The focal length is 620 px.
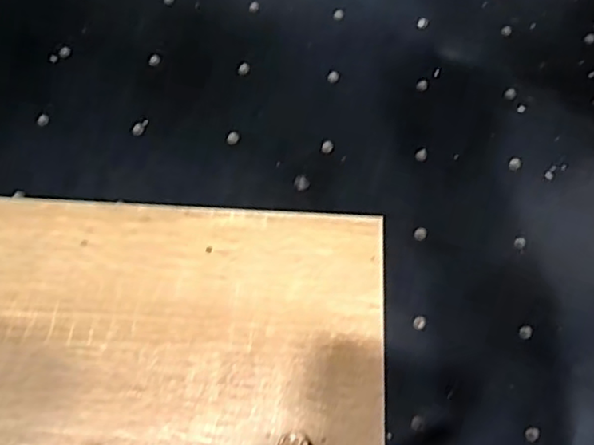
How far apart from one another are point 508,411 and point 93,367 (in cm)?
30.4

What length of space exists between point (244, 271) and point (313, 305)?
0.059 m

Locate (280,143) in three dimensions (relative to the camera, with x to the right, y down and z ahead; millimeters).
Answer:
(-14, -69, 548)

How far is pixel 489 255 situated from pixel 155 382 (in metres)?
0.278

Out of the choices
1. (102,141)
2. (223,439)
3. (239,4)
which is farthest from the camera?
(239,4)

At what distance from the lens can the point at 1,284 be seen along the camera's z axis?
0.478 metres

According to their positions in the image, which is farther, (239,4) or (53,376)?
(239,4)

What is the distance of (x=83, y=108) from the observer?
56.4cm

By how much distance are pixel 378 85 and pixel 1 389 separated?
0.395m

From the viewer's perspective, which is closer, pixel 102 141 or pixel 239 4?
pixel 102 141

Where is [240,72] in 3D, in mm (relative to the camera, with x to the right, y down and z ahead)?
(-52, -140, 582)

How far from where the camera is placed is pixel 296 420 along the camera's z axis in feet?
1.435

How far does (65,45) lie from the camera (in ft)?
1.939

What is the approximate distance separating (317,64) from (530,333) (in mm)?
304

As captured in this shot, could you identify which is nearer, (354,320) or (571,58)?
(354,320)

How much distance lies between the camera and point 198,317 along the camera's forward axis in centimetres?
46.5

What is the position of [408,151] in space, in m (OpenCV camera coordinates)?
(0.098, -0.063, 0.545)

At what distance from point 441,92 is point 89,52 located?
0.330 m

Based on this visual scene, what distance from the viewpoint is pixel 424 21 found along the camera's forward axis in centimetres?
61.0

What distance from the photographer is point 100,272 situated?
483 mm

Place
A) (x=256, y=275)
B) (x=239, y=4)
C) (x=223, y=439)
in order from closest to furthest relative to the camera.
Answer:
(x=223, y=439) < (x=256, y=275) < (x=239, y=4)

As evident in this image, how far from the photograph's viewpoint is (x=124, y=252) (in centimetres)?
48.8

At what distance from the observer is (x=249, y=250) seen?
19.32 inches
